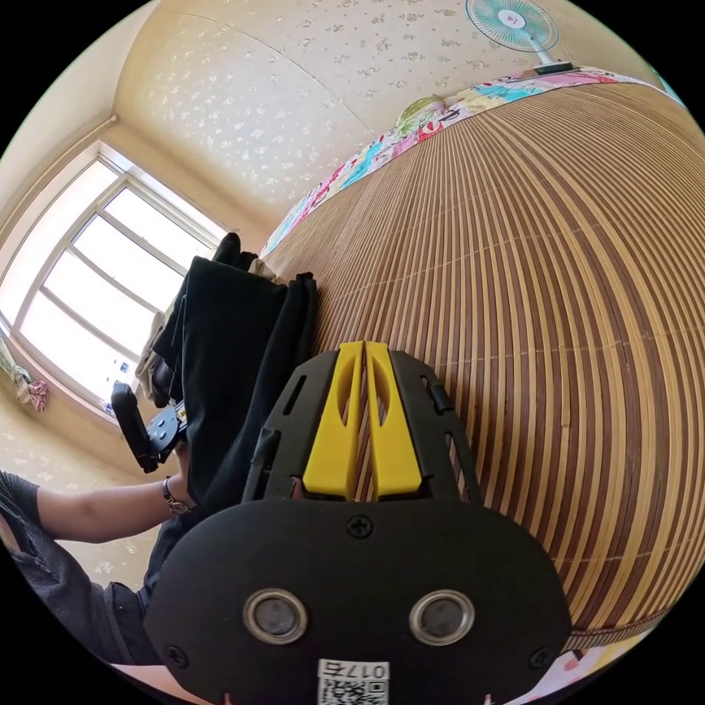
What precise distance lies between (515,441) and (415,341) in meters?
0.123

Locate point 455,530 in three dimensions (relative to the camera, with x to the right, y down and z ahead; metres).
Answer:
(0.025, 0.043, 0.042)

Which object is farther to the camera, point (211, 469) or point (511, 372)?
point (211, 469)

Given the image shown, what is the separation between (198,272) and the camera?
35.2cm

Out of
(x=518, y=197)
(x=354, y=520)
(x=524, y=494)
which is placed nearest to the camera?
(x=354, y=520)

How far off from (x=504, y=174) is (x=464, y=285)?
21.3 cm

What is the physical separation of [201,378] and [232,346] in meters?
0.070

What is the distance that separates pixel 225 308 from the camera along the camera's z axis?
34.8 centimetres

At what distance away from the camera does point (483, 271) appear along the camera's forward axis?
0.604ft

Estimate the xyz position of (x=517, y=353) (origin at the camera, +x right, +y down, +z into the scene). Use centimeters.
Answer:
(11.5, 0.0, 13.4)

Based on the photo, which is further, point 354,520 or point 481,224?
point 481,224

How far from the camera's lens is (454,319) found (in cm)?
18.7

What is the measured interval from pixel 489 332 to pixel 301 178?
185.4 cm

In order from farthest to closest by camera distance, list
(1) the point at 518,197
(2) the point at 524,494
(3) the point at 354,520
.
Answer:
1. (1) the point at 518,197
2. (2) the point at 524,494
3. (3) the point at 354,520

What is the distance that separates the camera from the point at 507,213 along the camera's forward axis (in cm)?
18.7

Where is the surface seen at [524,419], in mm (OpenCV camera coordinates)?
(106, 42, 114)

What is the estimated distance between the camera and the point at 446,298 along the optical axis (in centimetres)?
20.5

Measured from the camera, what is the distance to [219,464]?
0.812ft

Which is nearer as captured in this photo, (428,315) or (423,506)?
(423,506)

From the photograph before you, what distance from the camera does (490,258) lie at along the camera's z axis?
0.183 m

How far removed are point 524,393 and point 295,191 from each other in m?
1.958

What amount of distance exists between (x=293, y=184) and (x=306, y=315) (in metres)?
1.697

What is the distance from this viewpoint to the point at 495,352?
14.7 centimetres
